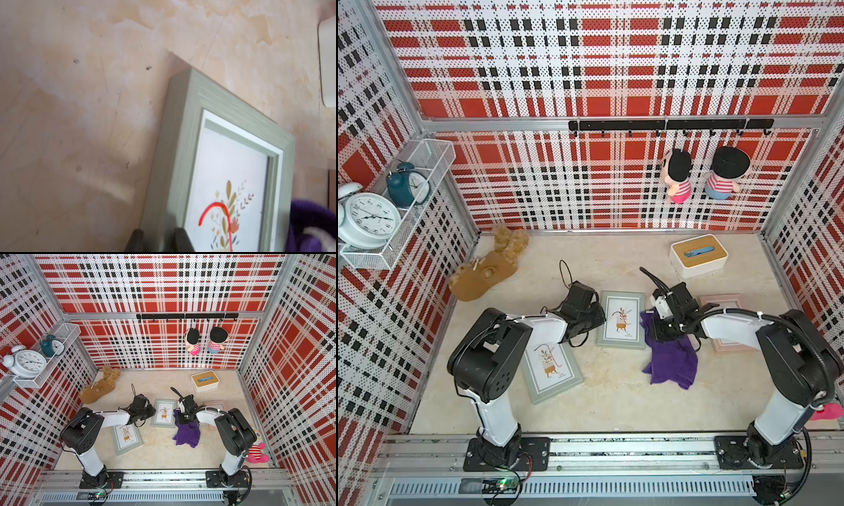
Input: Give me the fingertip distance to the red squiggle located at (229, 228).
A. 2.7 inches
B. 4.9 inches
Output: A
